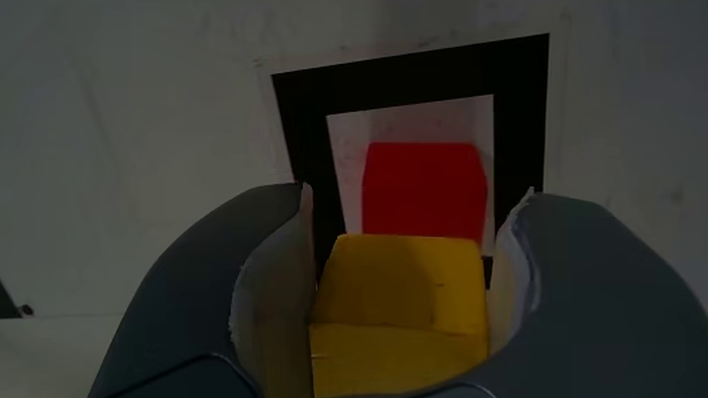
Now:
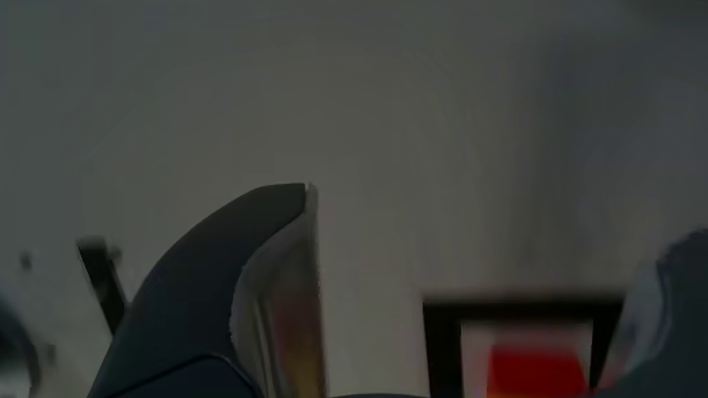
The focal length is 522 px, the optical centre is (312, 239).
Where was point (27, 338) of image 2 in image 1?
out of view
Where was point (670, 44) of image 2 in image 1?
out of view
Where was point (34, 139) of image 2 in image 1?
out of view
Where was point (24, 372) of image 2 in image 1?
out of view
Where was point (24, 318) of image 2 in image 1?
out of view
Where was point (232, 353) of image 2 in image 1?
on the gripper
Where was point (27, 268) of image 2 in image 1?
out of view
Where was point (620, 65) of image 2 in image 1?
out of view
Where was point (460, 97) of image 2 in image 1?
out of view
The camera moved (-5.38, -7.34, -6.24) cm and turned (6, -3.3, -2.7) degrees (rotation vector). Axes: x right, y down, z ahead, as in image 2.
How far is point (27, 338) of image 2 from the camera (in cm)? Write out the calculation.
In image 1: out of view, so can't triangulate
Depth by eye ≈ 34.1 cm
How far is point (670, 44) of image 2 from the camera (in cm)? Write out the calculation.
In image 1: out of view, so can't triangulate
Depth by eye ≈ 19.2 cm
